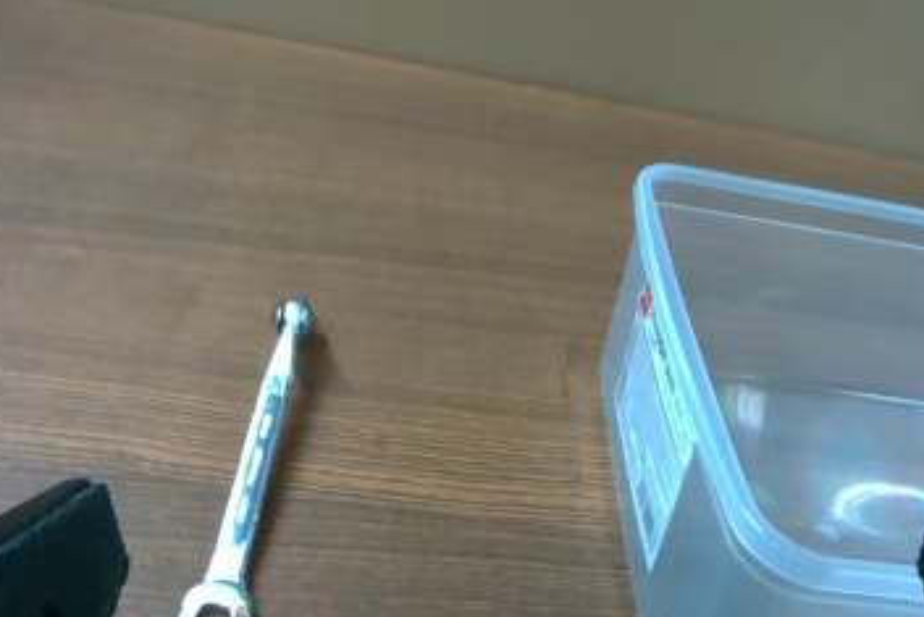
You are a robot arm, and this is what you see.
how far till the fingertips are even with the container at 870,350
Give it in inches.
roughly 9.7in
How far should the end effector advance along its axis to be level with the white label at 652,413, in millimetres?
roughly 145mm
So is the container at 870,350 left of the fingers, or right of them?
right
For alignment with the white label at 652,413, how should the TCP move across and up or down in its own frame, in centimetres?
3.9cm to the right, 10.2cm down
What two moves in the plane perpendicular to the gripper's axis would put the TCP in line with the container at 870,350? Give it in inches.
6.0in to the right, 5.8in down
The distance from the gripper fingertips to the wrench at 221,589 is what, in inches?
roughly 7.5in
